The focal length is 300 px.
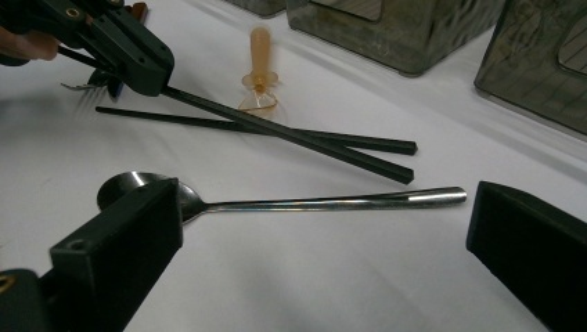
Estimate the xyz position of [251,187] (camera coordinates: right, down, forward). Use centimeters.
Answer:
(-2.4, 1.2, 17.1)

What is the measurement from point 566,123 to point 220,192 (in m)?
0.198

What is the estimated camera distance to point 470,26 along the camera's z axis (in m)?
0.226

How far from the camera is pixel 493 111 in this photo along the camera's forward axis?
18.6cm

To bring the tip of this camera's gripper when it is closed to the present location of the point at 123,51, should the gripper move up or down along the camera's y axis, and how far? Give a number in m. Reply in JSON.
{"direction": "up", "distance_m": 0.065}

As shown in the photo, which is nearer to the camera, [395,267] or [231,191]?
[395,267]

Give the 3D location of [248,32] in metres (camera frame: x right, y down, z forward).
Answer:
(-0.045, -0.136, 0.304)

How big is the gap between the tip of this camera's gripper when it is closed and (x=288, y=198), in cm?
5.3

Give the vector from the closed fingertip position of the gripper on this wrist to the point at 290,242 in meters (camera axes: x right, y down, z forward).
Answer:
(-0.010, 0.031, 0.033)

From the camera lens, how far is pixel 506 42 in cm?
17.0

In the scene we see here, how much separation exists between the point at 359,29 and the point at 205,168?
0.508ft

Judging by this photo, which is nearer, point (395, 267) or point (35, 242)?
point (395, 267)

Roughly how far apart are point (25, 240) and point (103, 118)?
105 millimetres

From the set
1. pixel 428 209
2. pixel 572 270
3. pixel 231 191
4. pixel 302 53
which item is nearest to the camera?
pixel 572 270

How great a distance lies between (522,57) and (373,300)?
157mm

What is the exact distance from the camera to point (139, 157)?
7.90 inches

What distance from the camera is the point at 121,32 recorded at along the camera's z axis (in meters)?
0.155

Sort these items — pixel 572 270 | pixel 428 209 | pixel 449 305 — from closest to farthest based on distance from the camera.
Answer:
pixel 572 270
pixel 449 305
pixel 428 209

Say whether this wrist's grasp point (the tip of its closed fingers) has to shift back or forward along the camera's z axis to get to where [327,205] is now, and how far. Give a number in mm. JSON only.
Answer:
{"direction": "forward", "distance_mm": 44}

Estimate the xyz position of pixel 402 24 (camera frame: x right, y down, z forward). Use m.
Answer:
(0.073, -0.095, 0.200)

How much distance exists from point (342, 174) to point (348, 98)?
0.226 ft

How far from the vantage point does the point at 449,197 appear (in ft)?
0.489

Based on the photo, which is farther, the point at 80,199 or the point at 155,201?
the point at 80,199

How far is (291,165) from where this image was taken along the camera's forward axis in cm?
17.8

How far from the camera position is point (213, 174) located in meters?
0.181

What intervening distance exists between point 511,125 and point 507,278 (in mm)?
136

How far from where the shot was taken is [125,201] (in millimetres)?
72
